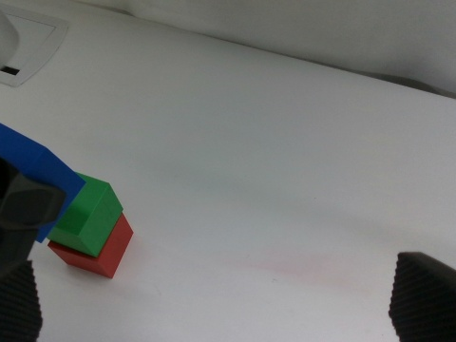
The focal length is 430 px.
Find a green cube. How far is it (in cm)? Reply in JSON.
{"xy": [82, 231], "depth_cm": 33.2}
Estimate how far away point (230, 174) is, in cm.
46.8
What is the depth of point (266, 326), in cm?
38.6
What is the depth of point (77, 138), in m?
0.51
